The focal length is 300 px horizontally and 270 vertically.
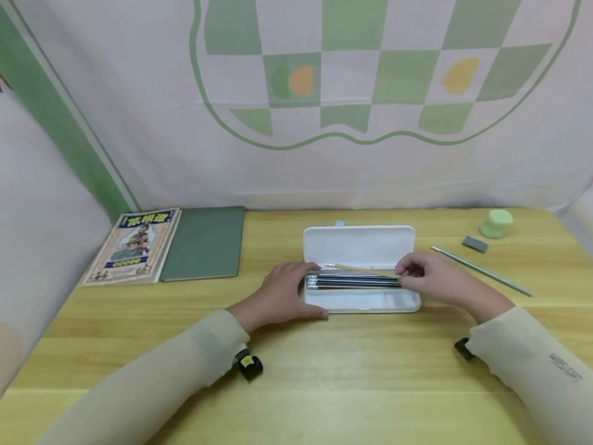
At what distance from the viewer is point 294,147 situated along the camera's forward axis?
55.4 cm

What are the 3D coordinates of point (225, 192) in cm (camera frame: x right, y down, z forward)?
(-15.6, -7.4, 66.2)

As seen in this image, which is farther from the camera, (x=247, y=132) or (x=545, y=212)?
(x=545, y=212)

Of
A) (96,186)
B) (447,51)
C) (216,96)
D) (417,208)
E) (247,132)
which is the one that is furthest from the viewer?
(417,208)

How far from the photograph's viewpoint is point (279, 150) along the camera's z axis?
56.3cm

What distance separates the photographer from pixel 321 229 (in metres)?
0.54

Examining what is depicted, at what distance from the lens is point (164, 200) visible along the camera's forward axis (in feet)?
2.28

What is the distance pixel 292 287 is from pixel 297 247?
0.498ft

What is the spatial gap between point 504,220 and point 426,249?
0.539ft

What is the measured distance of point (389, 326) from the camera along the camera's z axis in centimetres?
48.8

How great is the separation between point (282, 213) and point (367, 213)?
7.96 inches

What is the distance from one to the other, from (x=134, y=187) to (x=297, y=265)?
0.42 m

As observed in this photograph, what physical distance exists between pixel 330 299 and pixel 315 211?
26.7cm

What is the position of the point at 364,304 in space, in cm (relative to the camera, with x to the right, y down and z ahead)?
(11.7, 15.7, 50.5)

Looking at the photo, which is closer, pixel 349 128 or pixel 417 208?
pixel 349 128

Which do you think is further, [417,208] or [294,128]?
[417,208]

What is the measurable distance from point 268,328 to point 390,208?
0.41 metres

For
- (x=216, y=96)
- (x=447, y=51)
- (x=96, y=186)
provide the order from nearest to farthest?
(x=447, y=51)
(x=216, y=96)
(x=96, y=186)

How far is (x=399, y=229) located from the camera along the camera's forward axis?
0.53 metres

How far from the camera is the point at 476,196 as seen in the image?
2.153ft

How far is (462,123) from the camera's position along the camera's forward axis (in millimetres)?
495

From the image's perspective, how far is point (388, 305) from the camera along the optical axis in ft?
1.66

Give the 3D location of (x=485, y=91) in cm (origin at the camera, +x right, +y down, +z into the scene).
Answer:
(30.0, -23.0, 45.4)
